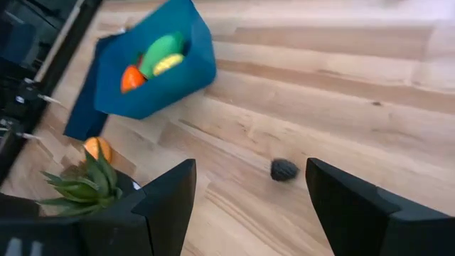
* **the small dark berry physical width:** 28 millimeters
